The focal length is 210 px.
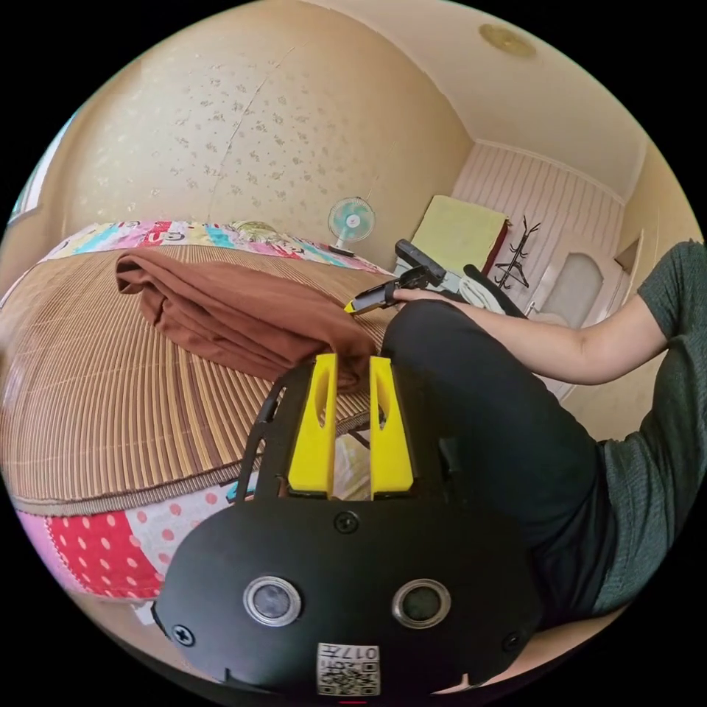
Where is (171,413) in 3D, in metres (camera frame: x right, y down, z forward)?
(-0.193, 0.056, 0.163)

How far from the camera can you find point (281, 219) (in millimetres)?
1496

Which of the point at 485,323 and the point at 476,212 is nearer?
the point at 485,323

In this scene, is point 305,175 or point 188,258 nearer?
point 188,258

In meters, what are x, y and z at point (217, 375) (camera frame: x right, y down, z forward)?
(-0.178, 0.020, 0.232)

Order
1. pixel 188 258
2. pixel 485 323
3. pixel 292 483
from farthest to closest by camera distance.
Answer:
pixel 188 258
pixel 485 323
pixel 292 483

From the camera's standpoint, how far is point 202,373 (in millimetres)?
224

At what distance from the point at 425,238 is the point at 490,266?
0.943 metres

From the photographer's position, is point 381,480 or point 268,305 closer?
point 381,480

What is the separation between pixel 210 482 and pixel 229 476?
1.8 cm

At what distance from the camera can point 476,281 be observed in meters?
0.955

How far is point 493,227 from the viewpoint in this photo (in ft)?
6.038

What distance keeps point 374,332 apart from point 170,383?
456 millimetres

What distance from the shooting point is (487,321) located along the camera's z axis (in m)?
0.317

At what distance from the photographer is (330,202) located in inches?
63.60

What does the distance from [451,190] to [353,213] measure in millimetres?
2010

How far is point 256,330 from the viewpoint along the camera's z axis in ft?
0.785

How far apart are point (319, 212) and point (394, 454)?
2134 mm

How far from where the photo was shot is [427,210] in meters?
2.244

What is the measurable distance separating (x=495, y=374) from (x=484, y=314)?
140 mm

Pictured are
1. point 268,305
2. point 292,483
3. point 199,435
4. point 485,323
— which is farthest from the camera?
point 485,323

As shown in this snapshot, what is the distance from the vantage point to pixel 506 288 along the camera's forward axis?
7.329ft

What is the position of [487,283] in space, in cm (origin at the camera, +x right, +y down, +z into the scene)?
(68.7, -40.0, 91.9)
